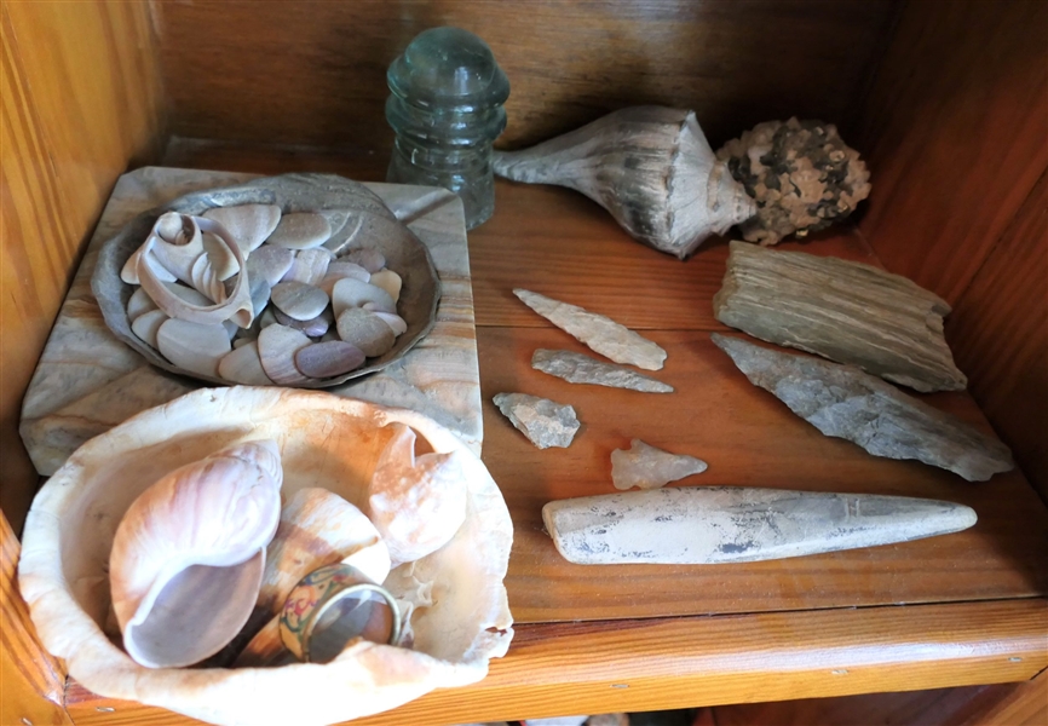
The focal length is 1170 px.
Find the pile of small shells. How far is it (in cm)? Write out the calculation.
Location: (260, 297)
Edge pixels: (120, 277), (406, 323)
Apparent size = √((406 − 120)² + (323 − 277)²) = 290 px
Actual size ≈ 15.2 cm
Distance from the camera = focal length × actual size ÷ apparent size = 1170 × 15.2 ÷ 290 = 61.3 cm
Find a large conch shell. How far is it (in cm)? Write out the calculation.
Location: (640, 174)
Edge pixels: (495, 153), (754, 206)
Apparent size = √((754 − 495)² + (206 − 153)²) = 264 px
Actual size ≈ 17.0 cm
Distance from the camera = focal length × actual size ÷ apparent size = 1170 × 17.0 ÷ 264 = 75.3 cm
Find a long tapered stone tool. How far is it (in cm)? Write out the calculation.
Location: (738, 523)
Edge pixels: (546, 530), (974, 516)
Apparent size = √((974 − 546)² + (530 − 516)²) = 428 px
Actual size ≈ 21.8 cm
Distance from the camera = focal length × actual size ÷ apparent size = 1170 × 21.8 ÷ 428 = 59.6 cm
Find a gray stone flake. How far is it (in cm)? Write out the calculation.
Location: (869, 412)
Edge pixels: (712, 339), (1007, 470)
Apparent size = √((1007 − 712)² + (470 − 339)²) = 323 px
Actual size ≈ 18.5 cm
Distance from the camera = focal length × actual size ÷ apparent size = 1170 × 18.5 ÷ 323 = 67.0 cm
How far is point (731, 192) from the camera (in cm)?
75.9
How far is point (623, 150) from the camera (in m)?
0.750
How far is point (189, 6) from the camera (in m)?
0.740
